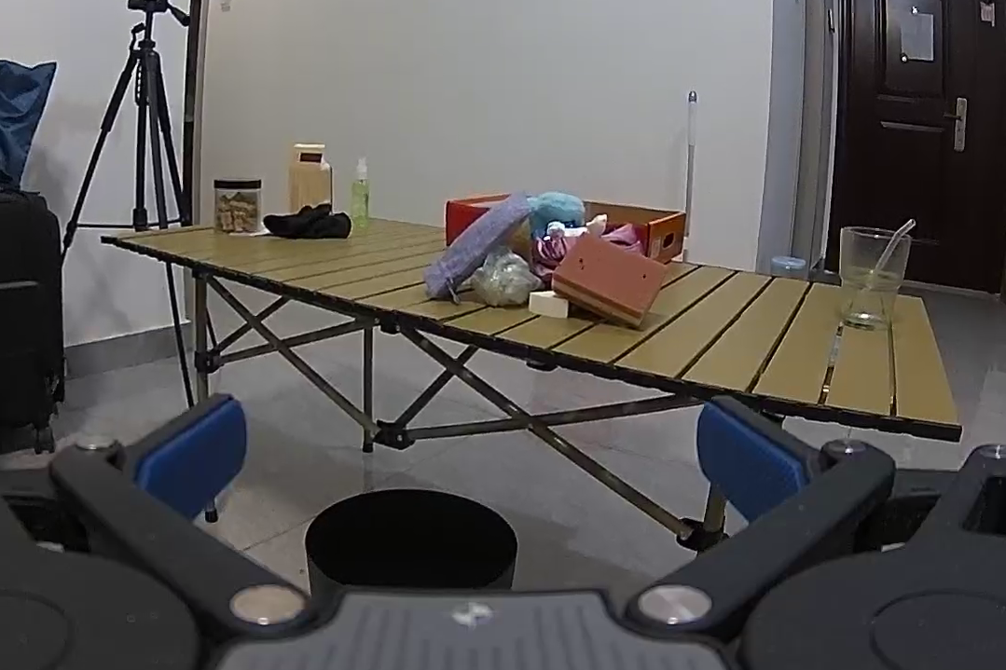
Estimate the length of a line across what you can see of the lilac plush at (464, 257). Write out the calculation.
Physical size ≈ 15.0 cm
Edges: (429, 297), (521, 194)
Size in the image = √((521 - 429)² + (297 - 194)²) = 138 px
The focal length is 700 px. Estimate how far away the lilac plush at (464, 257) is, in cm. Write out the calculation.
Depth = focal length · physical size / size in the image = 700 · 15.0 / 138 = 76.1 cm
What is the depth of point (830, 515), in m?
0.069
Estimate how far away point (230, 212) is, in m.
1.135
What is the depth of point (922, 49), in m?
3.419
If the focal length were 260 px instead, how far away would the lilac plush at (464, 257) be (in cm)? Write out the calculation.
Depth = focal length · physical size / size in the image = 260 · 15.0 / 138 = 28.3 cm
